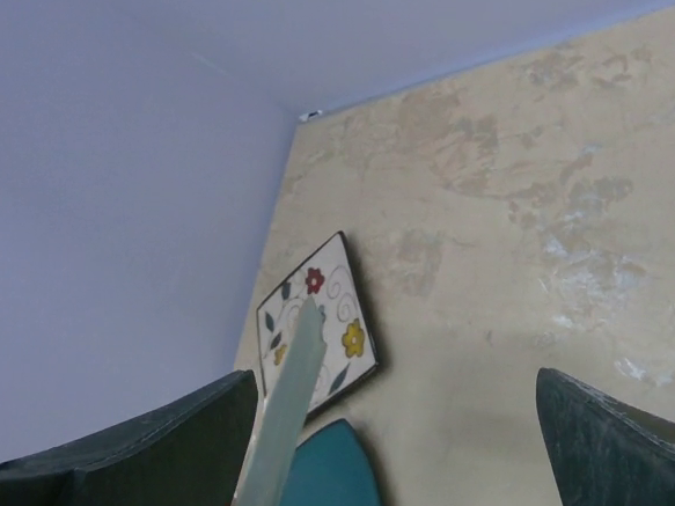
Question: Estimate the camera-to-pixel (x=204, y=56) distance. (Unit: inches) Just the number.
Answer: 33

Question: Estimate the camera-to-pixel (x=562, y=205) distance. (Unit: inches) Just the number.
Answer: 18

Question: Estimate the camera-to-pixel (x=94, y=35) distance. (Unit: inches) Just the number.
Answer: 29

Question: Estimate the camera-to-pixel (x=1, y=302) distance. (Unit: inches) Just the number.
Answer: 27

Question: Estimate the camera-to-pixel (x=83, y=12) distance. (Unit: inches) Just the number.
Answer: 29

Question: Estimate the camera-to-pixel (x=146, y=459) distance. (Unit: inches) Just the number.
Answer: 3

